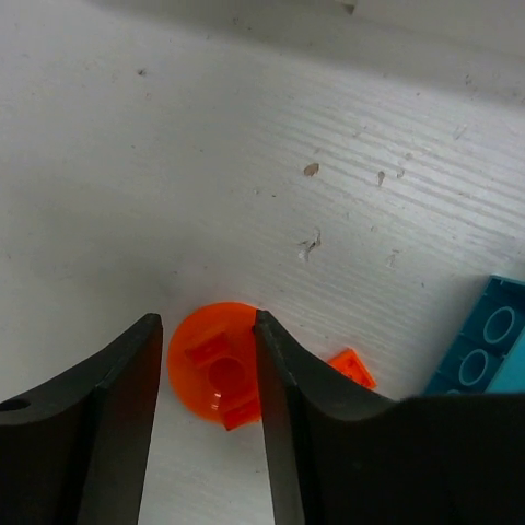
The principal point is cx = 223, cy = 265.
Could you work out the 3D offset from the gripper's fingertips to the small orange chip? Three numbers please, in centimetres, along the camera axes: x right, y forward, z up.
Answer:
5.3, 0.7, -1.7
